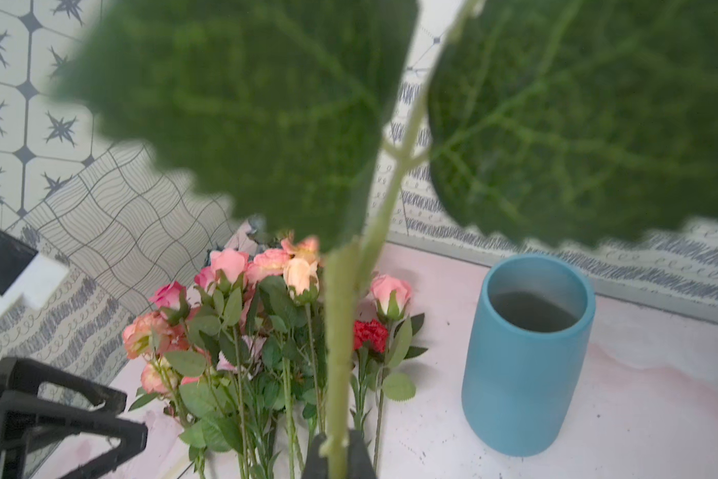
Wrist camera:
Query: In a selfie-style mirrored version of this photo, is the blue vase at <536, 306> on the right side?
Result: no
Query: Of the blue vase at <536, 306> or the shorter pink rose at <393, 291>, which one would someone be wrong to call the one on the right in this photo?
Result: the shorter pink rose
